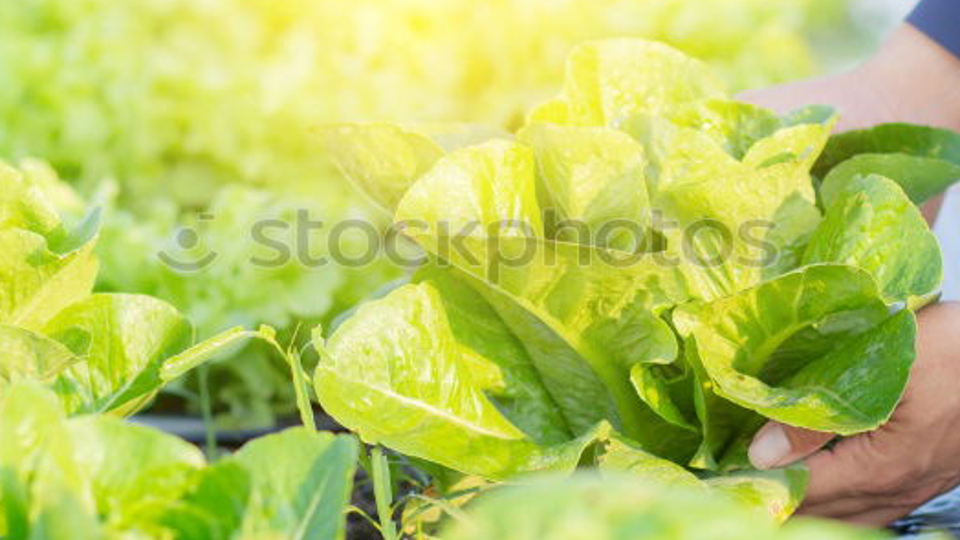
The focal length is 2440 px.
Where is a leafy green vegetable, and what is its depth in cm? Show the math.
Position in the image: (640, 282)
Opposite edges: (321, 348), (931, 238)
Span in the image = √((931 − 321)² + (348 − 238)²) = 620 px
Physical span ≈ 25.4 cm
Depth = focal length × physical span ÷ span in the image = 2440 × 25.4 ÷ 620 = 100.0 cm
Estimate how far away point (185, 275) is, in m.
1.290
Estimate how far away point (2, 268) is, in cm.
94.0
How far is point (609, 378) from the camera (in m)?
1.014
